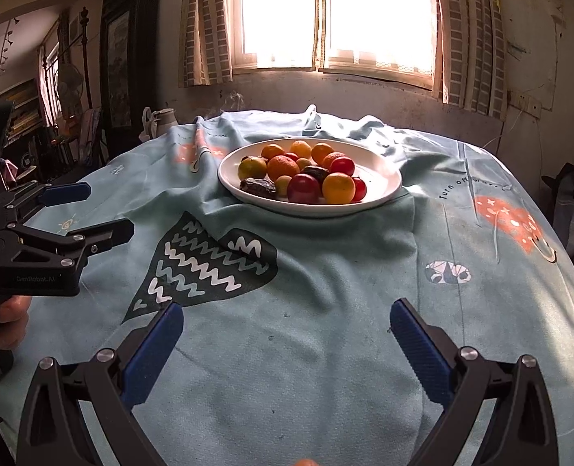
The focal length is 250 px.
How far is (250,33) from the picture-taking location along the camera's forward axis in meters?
1.05

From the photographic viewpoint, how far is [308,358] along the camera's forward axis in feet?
0.51

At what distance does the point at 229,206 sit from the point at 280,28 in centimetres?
120.2

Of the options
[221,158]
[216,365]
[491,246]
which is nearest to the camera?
[216,365]

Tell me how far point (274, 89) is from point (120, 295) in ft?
4.00

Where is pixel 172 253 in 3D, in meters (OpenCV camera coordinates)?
(-0.121, 0.022, 0.243)

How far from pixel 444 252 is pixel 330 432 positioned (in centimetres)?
20.1

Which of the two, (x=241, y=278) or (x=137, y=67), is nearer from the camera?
(x=241, y=278)

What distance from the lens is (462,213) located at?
0.26 meters

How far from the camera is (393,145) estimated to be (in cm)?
43.5

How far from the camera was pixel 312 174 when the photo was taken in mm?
289

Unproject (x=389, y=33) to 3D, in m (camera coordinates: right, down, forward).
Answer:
(0.446, -0.872, 0.759)

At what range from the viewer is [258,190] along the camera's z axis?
27.0 cm

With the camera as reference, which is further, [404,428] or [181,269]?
[181,269]

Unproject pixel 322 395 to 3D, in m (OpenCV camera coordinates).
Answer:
(0.021, 0.099, 0.128)

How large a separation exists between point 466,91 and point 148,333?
3.469 feet

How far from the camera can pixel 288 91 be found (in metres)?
1.10

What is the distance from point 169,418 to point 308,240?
0.662ft

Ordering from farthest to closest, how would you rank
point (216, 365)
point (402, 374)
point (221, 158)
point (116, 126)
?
point (116, 126) > point (221, 158) > point (216, 365) > point (402, 374)

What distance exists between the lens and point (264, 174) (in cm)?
32.5

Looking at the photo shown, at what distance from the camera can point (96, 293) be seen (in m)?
0.19

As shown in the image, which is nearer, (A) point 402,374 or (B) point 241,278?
(A) point 402,374

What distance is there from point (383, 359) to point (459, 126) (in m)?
1.16
